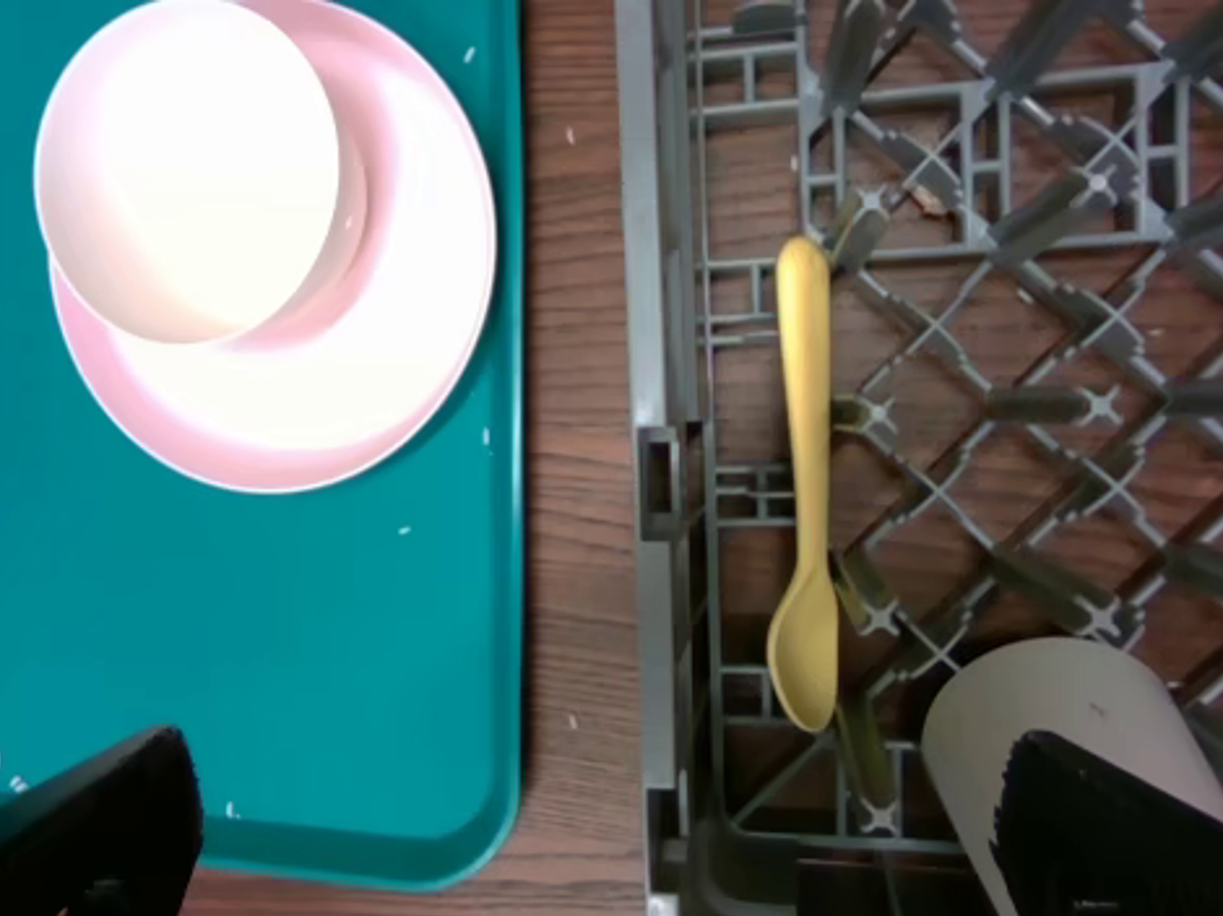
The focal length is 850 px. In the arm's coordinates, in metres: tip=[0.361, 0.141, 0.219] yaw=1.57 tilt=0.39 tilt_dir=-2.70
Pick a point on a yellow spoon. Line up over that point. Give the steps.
Yellow spoon: at (802, 638)
Where the gripper would land: (683, 559)
Offset right in the picture ≈ 0.034 m
Offset up in the picture ≈ -0.032 m
Picture right, in the arm's axes = (cos(yaw), sin(yaw)) = (cos(1.57), sin(1.57)) = (0.001, 1.000)
Picture up, in the arm's axes = (-sin(yaw), cos(yaw)) = (-1.000, 0.001)
Move = offset right × picture right + offset up × picture up = 0.034 × (0.001, 1.000) + (-0.032) × (-1.000, 0.001) = (0.032, 0.034) m
Target = tip + move = (0.361, 0.141) + (0.032, 0.034) = (0.393, 0.175) m
Distance to move = √(0.032² + 0.034²) = 0.047 m
Already lined up (within 0.02 m)? 0.047 ≥ 0.02, so no
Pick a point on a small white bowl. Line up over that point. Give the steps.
Small white bowl: at (201, 178)
Where the gripper would land: (683, 559)
Offset right in the picture ≈ -0.202 m
Offset up in the picture ≈ 0.130 m
Picture right, in the arm's axes = (cos(yaw), sin(yaw)) = (cos(1.57), sin(1.57)) = (0.001, 1.000)
Picture up, in the arm's axes = (-sin(yaw), cos(yaw)) = (-1.000, 0.001)
Move = offset right × picture right + offset up × picture up = -0.202 × (0.001, 1.000) + 0.130 × (-1.000, 0.001) = (-0.130, -0.202) m
Target = tip + move = (0.361, 0.141) + (-0.130, -0.202) = (0.231, -0.061) m
Distance to move = √((-0.130)² + (-0.202)²) = 0.240 m
Already lined up (within 0.02 m)? 0.240 ≥ 0.02, so no
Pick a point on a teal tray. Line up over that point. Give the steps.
Teal tray: at (110, 599)
Where the gripper would land: (683, 559)
Offset right in the picture ≈ -0.256 m
Offset up in the picture ≈ -0.046 m
Picture right, in the arm's axes = (cos(yaw), sin(yaw)) = (cos(1.57), sin(1.57)) = (0.001, 1.000)
Picture up, in the arm's axes = (-sin(yaw), cos(yaw)) = (-1.000, 0.001)
Move = offset right × picture right + offset up × picture up = -0.256 × (0.001, 1.000) + (-0.046) × (-1.000, 0.001) = (0.046, -0.256) m
Target = tip + move = (0.361, 0.141) + (0.046, -0.256) = (0.407, -0.115) m
Distance to move = √(0.046² + (-0.256)²) = 0.260 m
Already lined up (within 0.02 m)? 0.260 ≥ 0.02, so no
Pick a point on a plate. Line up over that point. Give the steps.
Plate: at (271, 412)
Where the gripper would land: (683, 559)
Offset right in the picture ≈ -0.173 m
Offset up in the picture ≈ 0.036 m
Picture right, in the arm's axes = (cos(yaw), sin(yaw)) = (cos(1.57), sin(1.57)) = (0.001, 1.000)
Picture up, in the arm's axes = (-sin(yaw), cos(yaw)) = (-1.000, 0.001)
Move = offset right × picture right + offset up × picture up = -0.173 × (0.001, 1.000) + 0.036 × (-1.000, 0.001) = (-0.036, -0.173) m
Target = tip + move = (0.361, 0.141) + (-0.036, -0.173) = (0.325, -0.032) m
Distance to move = √((-0.036)² + (-0.173)²) = 0.177 m
Already lined up (within 0.02 m)? 0.177 ≥ 0.02, so no
